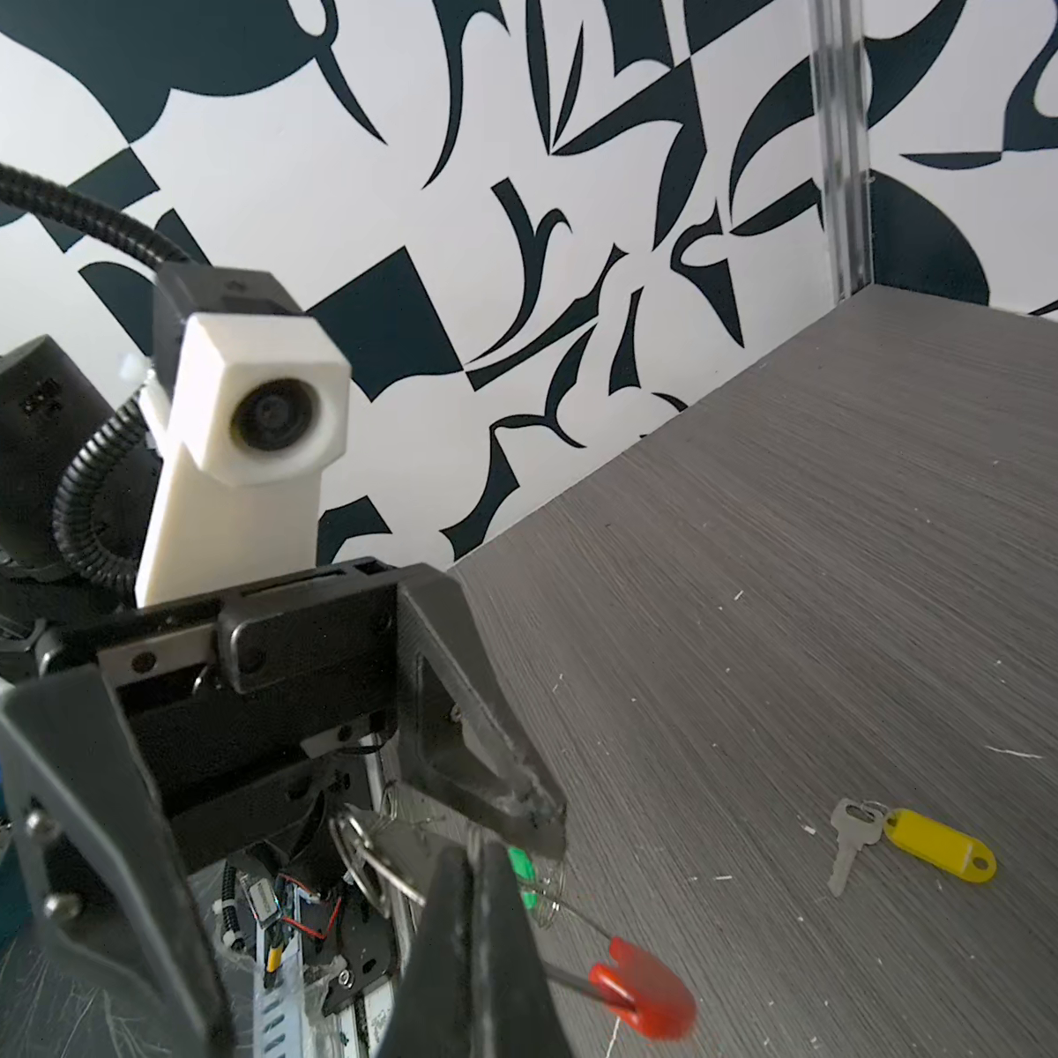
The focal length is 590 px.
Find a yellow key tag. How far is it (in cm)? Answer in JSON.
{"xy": [919, 835], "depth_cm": 32.4}
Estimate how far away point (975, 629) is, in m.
0.387
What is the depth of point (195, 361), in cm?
12.3
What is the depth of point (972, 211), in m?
0.579
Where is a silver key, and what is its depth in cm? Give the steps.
Position in the image: (854, 821)
Edge pixels: (830, 891), (864, 805)
Span in pixels = √((864 − 830)² + (891 − 805)²) = 92 px
Actual span ≈ 5.0 cm
Depth = focal length × actual span / span in pixels = 590 × 5.0 / 92 = 32.1 cm
